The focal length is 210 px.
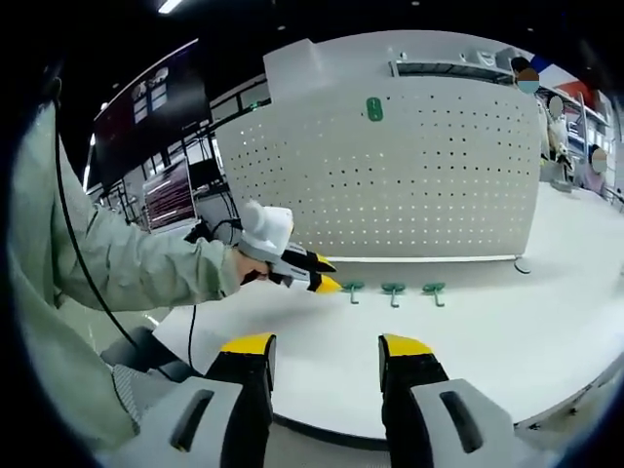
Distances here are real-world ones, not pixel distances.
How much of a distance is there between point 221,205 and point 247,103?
2.432 meters

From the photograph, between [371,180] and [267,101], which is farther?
[267,101]

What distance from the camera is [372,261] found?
451mm

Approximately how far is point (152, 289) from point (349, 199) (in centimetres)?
36.8

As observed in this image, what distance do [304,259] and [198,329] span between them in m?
0.278

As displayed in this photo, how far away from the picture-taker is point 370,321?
0.311 metres

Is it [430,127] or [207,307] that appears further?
[207,307]

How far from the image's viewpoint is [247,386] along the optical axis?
2.11 inches

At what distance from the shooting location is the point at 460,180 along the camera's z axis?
30.5cm

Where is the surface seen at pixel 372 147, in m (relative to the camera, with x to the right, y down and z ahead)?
(0.086, -0.162, 0.331)

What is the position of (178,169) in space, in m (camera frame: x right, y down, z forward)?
(-0.527, -0.256, 0.582)

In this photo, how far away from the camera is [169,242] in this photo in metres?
0.220

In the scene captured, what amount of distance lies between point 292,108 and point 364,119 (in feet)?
0.455

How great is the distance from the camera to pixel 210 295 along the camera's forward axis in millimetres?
252

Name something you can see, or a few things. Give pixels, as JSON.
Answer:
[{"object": "pale green sleeve", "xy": [146, 278]}, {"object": "desk", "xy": [429, 346]}]

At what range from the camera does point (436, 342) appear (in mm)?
243

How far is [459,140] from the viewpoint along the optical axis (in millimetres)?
270

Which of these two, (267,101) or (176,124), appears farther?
(267,101)
